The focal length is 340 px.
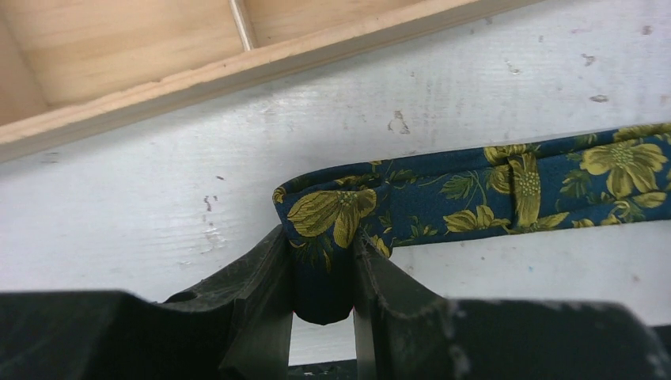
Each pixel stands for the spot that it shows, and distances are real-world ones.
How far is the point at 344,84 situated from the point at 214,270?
129 mm

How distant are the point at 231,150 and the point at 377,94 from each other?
0.086 meters

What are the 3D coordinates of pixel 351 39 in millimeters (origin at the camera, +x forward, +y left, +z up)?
(137, -7, 62)

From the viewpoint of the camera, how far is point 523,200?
19.3cm

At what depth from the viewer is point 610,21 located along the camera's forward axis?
0.632ft

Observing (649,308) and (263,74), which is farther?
(649,308)

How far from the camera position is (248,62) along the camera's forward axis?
131mm

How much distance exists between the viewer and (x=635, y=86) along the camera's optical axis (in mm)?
201

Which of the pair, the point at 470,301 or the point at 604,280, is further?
the point at 604,280

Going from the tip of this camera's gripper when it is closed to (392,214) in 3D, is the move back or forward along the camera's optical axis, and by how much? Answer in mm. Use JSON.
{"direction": "forward", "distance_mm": 43}

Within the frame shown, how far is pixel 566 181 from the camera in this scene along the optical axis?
19.6 cm

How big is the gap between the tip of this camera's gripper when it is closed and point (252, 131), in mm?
73

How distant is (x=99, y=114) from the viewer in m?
0.130

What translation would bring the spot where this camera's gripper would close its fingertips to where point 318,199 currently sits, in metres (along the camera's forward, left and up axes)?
(-0.025, 0.000, 0.015)

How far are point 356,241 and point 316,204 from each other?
0.019m

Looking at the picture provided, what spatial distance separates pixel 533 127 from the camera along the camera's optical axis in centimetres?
20.0

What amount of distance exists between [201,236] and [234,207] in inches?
1.01

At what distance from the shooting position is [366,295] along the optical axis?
3.08 inches

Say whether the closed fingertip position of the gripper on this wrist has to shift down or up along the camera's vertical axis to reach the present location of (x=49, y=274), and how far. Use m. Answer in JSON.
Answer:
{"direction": "down", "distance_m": 0.028}

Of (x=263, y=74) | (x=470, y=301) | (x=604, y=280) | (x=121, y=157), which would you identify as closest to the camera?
(x=470, y=301)

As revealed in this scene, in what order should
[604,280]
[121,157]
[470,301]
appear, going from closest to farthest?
[470,301]
[121,157]
[604,280]

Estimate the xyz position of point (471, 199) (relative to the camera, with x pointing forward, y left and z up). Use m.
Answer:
(0.194, -0.078, -0.003)

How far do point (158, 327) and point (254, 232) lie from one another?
0.158 m

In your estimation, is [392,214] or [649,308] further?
[649,308]

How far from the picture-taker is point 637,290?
23.0cm

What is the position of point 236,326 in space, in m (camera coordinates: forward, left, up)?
(0.060, 0.017, -0.023)

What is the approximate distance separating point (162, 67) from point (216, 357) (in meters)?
0.161
